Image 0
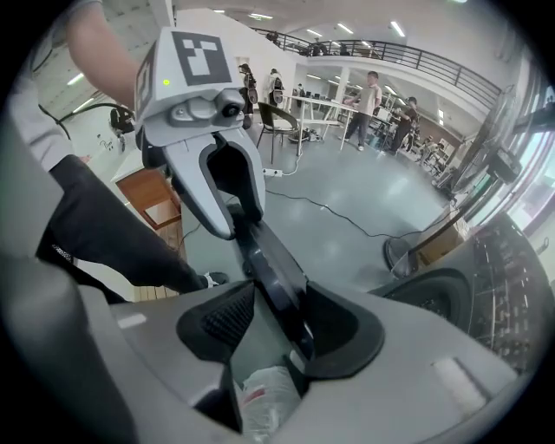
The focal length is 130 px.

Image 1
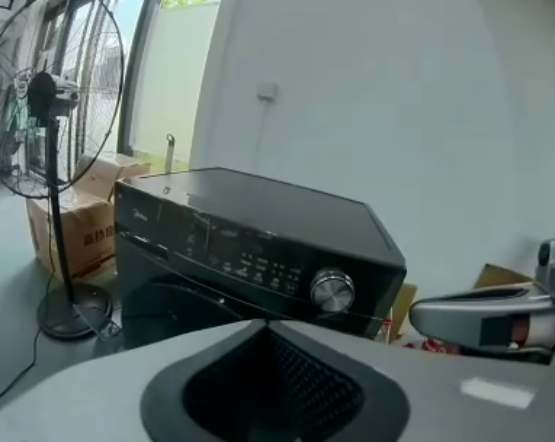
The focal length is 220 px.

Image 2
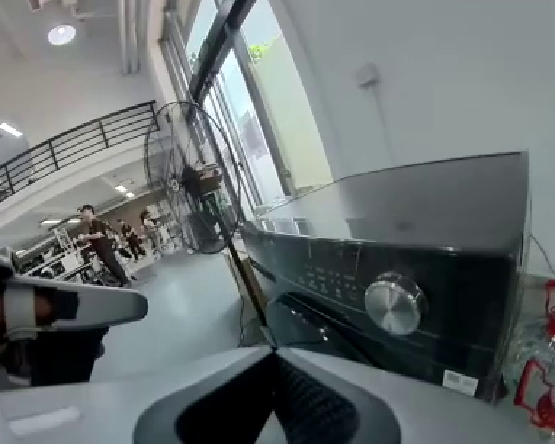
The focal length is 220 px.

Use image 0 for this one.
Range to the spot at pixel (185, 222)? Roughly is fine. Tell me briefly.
Looks like 0.9 meters.
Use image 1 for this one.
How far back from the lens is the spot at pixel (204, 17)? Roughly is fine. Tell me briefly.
Around 1.2 meters.
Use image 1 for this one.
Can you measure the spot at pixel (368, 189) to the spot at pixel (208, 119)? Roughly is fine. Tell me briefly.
Roughly 0.9 meters in a straight line.
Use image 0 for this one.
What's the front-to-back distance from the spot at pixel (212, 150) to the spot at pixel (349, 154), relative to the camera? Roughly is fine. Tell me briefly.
Roughly 2.0 meters farther from the camera.
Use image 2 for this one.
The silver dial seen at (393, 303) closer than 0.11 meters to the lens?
No
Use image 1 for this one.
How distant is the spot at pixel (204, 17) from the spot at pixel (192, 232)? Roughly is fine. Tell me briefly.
Approximately 1.7 meters.
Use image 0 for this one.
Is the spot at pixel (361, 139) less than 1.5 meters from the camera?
No
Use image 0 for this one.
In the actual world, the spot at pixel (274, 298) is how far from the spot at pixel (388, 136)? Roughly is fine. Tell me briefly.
About 4.4 meters apart.
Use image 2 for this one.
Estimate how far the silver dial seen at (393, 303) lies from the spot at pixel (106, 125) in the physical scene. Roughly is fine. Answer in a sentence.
It's about 5.4 meters.
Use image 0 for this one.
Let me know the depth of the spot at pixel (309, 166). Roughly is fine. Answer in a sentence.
The depth is 1.6 meters.
